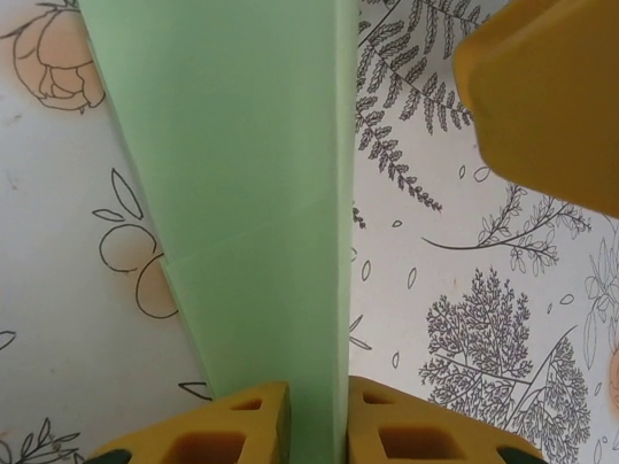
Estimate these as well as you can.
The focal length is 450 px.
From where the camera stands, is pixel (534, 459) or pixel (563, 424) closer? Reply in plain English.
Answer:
Pixel (534, 459), I think.
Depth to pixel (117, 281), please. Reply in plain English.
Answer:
I'd say 0.081m.
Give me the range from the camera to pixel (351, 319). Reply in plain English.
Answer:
About 0.108m from the camera.
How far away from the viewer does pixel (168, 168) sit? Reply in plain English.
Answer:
Estimated at 0.084m.
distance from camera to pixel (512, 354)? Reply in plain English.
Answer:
The camera is 0.140m from pixel (512, 354).
